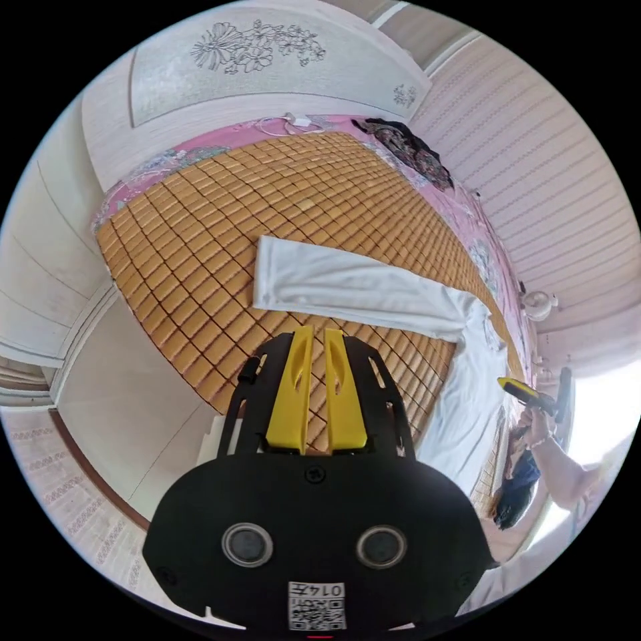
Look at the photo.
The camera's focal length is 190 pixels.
Question: Between the surface at (x=376, y=208) and the surface at (x=272, y=281), which is nearer the lens?
Answer: the surface at (x=272, y=281)

Question: Estimate how far from the lens the surface at (x=465, y=419) is.
Answer: 17.6 in

Question: Give me the direct distance from the surface at (x=272, y=281) to the surface at (x=182, y=214).
Answer: 8.8 in

